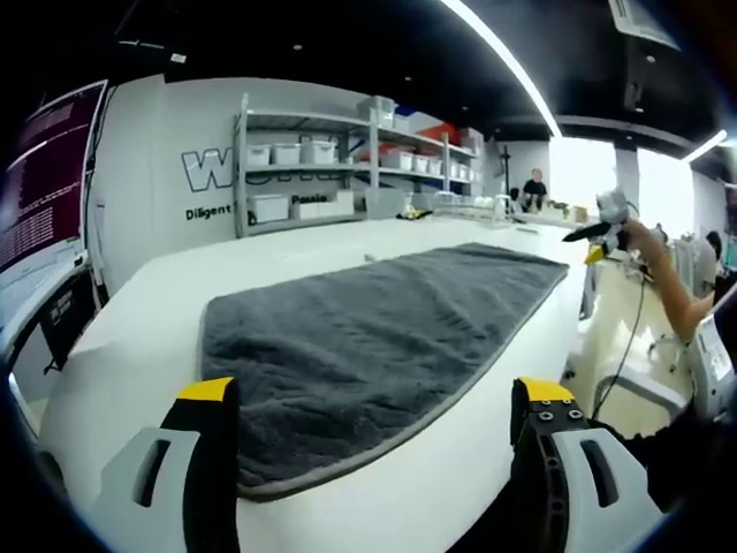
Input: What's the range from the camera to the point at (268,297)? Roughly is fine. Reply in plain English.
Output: In camera coordinates, the point at (268,297) has a depth of 34 centimetres.
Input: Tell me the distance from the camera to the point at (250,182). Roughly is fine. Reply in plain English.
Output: In camera coordinates, the point at (250,182) has a depth of 237 centimetres.
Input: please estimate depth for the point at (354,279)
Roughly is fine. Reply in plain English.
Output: The camera sees the point at (354,279) at a depth of 40 centimetres.
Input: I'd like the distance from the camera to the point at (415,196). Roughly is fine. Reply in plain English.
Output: The estimated depth of the point at (415,196) from the camera is 342 centimetres.
